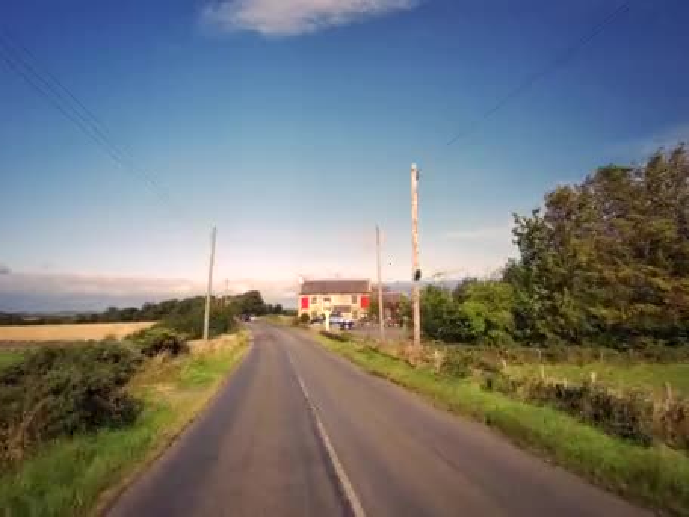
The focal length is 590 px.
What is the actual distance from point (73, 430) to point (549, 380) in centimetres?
1342

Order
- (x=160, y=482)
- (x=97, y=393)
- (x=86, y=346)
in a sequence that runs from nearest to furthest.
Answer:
(x=160, y=482), (x=97, y=393), (x=86, y=346)

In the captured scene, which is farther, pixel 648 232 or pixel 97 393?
pixel 648 232

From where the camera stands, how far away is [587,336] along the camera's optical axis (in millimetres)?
46541

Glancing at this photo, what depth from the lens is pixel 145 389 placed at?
23793mm

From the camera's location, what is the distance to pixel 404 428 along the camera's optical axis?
14062mm

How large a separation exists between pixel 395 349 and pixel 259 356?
1226 cm

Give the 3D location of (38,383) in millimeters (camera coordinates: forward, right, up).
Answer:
(13405, -6950, -2832)

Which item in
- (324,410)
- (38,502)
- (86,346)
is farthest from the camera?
(86,346)

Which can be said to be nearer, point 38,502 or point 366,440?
point 38,502

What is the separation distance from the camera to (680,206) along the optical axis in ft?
154

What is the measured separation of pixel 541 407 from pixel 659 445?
5068 millimetres

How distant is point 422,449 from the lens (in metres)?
11.5

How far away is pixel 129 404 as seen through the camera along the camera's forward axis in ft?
48.6

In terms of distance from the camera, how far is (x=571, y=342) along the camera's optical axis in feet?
153

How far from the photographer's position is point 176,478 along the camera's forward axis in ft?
31.1

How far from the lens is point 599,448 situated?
10994 mm

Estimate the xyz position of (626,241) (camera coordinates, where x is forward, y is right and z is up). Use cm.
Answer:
(4799, 2267, 139)

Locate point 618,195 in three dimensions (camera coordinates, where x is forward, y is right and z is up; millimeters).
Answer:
(50116, 23042, 5264)

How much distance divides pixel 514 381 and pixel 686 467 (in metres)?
10.2

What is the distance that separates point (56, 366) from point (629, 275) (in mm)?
41347

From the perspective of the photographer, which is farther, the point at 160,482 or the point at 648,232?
the point at 648,232

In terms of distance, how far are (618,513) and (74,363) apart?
1492cm
